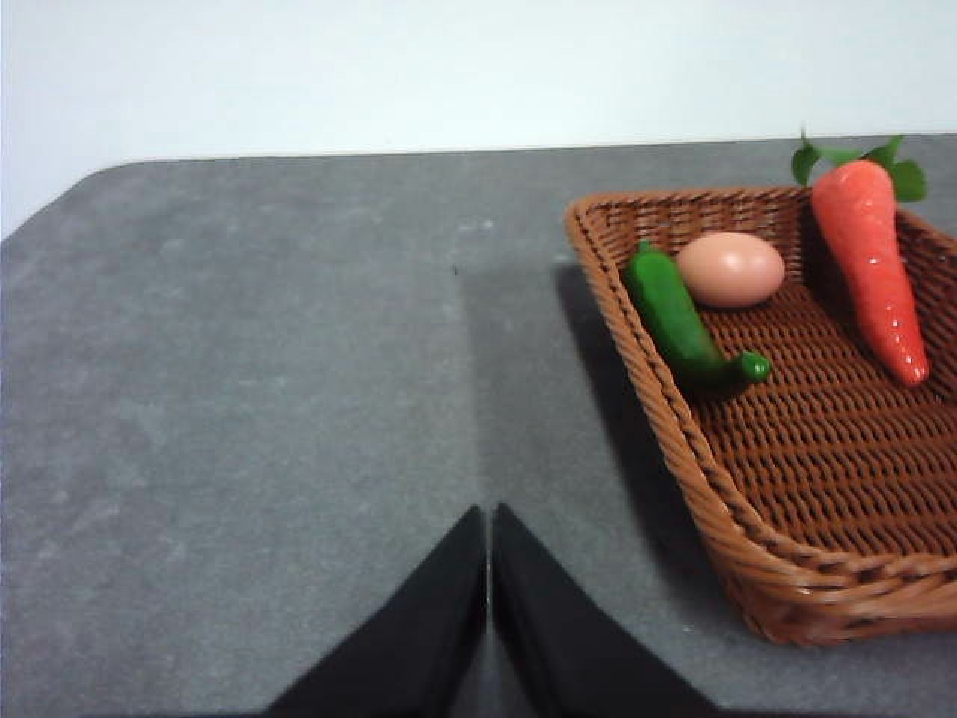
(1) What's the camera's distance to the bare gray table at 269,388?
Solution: 36.1cm.
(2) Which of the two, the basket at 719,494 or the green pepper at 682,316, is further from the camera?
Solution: The green pepper.
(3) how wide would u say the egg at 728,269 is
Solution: 5.9cm.
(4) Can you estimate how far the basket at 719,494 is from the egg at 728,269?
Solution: 20.7cm.
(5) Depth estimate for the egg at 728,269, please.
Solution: 37.9cm.
